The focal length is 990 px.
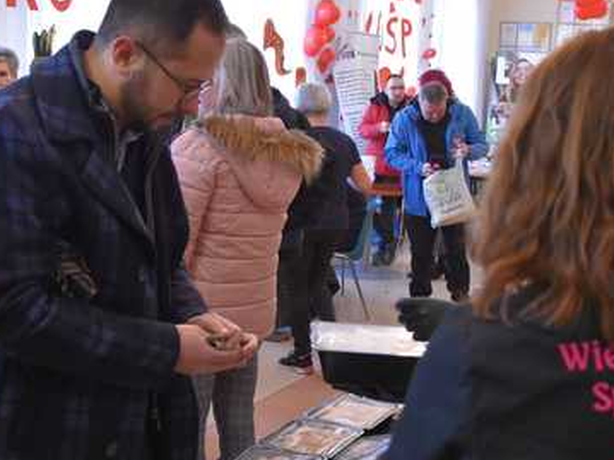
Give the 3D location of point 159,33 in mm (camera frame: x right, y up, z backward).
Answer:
(-217, 291, -1467)

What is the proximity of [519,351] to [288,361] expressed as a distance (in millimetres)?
4220

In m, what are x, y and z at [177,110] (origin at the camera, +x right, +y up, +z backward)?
(-0.20, 0.19, -1.56)

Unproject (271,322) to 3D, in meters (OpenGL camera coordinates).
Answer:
(-0.10, -0.26, -2.79)

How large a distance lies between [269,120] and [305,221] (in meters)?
1.69

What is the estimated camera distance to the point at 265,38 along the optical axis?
25.4ft

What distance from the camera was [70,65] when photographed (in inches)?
58.3

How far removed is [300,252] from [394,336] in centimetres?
252

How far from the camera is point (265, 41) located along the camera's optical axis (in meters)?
7.74

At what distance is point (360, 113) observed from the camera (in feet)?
29.5

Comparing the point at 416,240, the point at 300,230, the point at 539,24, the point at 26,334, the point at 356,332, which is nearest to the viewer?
the point at 26,334

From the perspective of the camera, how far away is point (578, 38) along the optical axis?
3.16 feet

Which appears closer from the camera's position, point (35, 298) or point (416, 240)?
point (35, 298)

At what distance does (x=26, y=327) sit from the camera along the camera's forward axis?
136 centimetres

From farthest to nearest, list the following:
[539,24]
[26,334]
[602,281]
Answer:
[539,24] → [26,334] → [602,281]

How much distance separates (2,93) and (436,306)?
2.64 feet

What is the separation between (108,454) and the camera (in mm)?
1487

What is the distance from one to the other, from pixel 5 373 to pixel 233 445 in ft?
4.32

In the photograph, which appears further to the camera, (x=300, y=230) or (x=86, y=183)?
(x=300, y=230)

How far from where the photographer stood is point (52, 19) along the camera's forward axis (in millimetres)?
5598

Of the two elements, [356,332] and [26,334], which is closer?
[26,334]

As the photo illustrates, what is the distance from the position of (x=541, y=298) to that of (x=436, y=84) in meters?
5.19

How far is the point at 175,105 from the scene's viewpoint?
1.54 m
